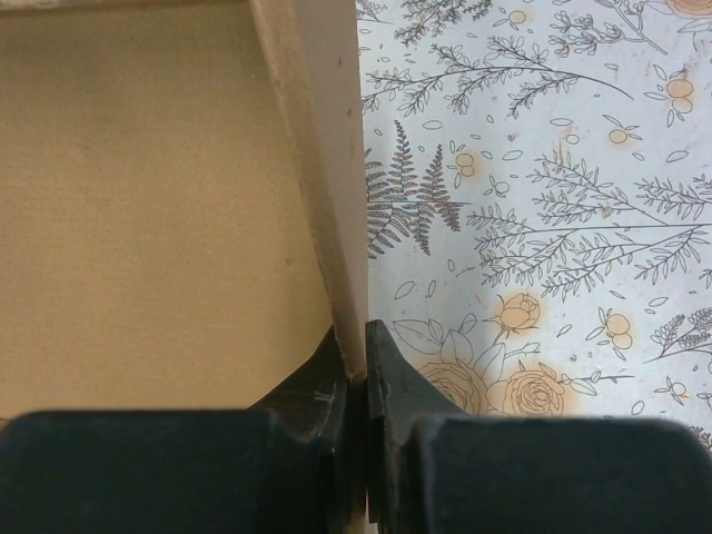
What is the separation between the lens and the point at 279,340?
16.7 centimetres

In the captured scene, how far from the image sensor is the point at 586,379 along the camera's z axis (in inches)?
8.51

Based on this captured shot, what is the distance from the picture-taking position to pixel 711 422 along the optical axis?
205 mm

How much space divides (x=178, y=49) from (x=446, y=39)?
0.191 meters

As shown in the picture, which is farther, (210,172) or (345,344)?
(210,172)

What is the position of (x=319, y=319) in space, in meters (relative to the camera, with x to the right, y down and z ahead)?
(-0.012, 0.018, 0.160)

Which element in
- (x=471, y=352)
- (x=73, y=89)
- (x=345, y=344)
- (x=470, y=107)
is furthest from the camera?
(x=470, y=107)

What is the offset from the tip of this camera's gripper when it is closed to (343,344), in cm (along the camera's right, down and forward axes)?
(-0.4, -0.4, -4.7)

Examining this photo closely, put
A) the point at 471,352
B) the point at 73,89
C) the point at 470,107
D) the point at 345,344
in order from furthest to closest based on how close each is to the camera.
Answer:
the point at 470,107
the point at 471,352
the point at 73,89
the point at 345,344

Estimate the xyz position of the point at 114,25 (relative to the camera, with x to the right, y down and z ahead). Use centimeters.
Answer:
(-6.3, -6.3, 12.5)

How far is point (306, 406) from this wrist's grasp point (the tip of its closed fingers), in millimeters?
68

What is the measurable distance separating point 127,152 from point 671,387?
0.773 ft

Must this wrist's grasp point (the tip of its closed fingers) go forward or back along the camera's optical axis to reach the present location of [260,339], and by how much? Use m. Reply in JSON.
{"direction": "forward", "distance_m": 0.019}

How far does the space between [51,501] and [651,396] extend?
239mm

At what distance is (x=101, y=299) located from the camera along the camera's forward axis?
167 mm

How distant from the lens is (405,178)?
0.254 m

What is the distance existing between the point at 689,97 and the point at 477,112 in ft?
0.353

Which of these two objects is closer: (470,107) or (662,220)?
(662,220)

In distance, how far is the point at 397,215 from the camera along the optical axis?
0.249 meters

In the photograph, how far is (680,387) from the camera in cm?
21.0

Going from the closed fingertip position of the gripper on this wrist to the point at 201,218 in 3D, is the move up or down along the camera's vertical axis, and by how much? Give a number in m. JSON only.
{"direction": "up", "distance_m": 0.035}

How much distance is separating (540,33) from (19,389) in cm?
30.9

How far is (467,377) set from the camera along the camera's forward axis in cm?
22.3

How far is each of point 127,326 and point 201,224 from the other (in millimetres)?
53

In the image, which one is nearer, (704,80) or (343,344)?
(343,344)

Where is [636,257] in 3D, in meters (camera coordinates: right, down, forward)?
(0.135, -0.005, 0.227)

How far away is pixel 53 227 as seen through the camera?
0.508ft
